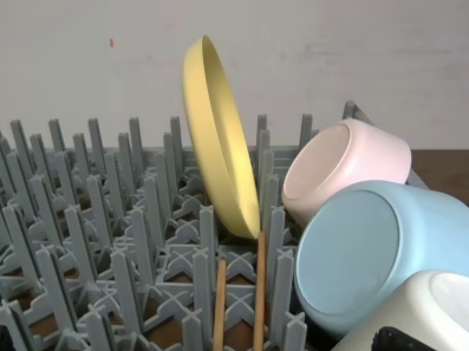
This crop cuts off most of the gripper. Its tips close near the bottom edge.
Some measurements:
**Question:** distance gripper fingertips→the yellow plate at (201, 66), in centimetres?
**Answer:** 22.6 cm

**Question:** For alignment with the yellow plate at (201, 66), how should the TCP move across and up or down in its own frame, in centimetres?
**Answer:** right by 1.0 cm, up by 4.6 cm

